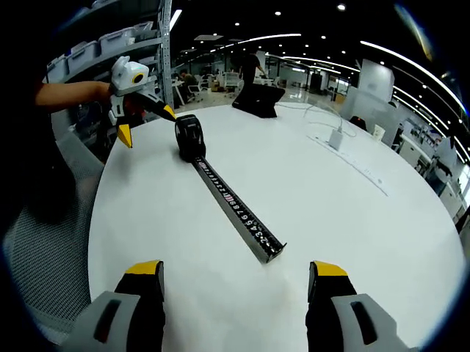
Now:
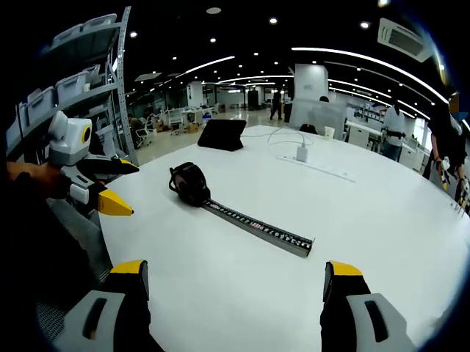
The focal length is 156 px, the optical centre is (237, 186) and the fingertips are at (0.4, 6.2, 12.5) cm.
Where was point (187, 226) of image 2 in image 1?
[168, 177]
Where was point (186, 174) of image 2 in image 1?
[182, 125]
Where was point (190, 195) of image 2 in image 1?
[182, 147]
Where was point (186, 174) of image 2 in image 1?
[181, 125]
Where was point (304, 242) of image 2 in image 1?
[271, 243]
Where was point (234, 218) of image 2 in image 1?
[213, 182]
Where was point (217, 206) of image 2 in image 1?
[204, 165]
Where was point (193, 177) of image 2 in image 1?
[188, 129]
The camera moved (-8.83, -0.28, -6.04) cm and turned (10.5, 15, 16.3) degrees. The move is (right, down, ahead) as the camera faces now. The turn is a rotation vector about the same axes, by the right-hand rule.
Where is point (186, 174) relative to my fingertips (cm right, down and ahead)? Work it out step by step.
Match in image 1: (182, 125)
Lens distortion: too large to triangulate
Estimated depth ≈ 30.1 cm
Right of the camera ≈ -10.1 cm
Down from the camera ≈ -2.4 cm
Offset = (right, down, depth) - fingertips = (-10.1, -2.4, 30.1) - (0.4, 6.2, 12.5) = (-10.5, -8.6, 17.6) cm
Between the fingers? no
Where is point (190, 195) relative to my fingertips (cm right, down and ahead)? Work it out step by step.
Match in image 1: (182, 147)
Lens distortion: small
With the camera's turn undone = (182, 147) rotated by (-10.5, -15, -16.3) degrees = (126, 198)
Parallax in x = 126 - 190 = -64 px
Pixels from centre = 126 - 237 = -111 px
Depth = (focal length · move right - pixels from centre · move ahead) / parallax = (156 · (-8.83) - (-111) · (-6.04)) / (-64) = (-1377.48 - 670.44) / (-64) = -2047.92 / (-64) = 32.0 cm
Right of the camera ≈ -9.9 cm
Down from the camera ≈ 1.9 cm
Offset = (right, down, depth) - fingertips = (-9.9, 1.9, 32.0) - (0.4, 6.2, 12.5) = (-10.3, -4.3, 19.5) cm
Between the fingers? no
